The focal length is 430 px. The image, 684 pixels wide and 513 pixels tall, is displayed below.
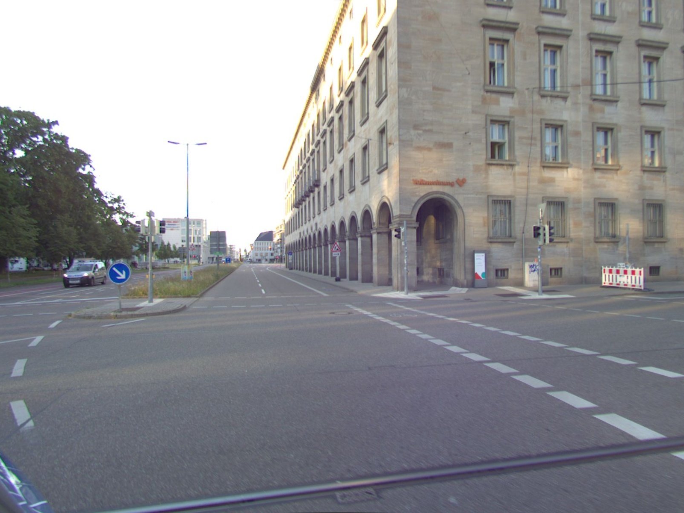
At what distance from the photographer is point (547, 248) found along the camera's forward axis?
23.4 metres

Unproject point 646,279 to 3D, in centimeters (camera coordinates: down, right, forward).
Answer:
(107, 1445, 2024)

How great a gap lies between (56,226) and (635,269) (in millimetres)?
51494

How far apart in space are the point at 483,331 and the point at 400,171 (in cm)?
1348

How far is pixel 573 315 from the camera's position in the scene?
496 inches

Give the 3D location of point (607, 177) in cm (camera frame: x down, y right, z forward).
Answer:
(-440, 1515, 2432)

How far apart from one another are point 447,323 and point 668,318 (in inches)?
234

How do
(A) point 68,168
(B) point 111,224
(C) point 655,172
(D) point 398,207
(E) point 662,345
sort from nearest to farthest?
(E) point 662,345 < (D) point 398,207 < (C) point 655,172 < (A) point 68,168 < (B) point 111,224

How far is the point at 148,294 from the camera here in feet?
61.2

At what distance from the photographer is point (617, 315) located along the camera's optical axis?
40.1ft

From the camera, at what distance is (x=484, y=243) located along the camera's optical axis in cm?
2257

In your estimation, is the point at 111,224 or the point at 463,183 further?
the point at 111,224

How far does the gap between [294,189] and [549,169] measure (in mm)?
50141

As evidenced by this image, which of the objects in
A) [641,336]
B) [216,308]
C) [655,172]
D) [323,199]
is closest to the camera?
[641,336]

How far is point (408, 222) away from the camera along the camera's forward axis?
70.8 ft

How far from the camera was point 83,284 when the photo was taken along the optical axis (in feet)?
99.0

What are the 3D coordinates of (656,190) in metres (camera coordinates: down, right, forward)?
(-3.73, 18.46, 25.01)

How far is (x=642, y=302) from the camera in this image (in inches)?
642

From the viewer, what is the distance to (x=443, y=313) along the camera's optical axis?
44.4ft

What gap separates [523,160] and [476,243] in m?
5.27

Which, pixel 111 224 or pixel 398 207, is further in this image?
pixel 111 224

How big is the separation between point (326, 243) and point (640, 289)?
27552 mm

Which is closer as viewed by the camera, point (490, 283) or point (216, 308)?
point (216, 308)
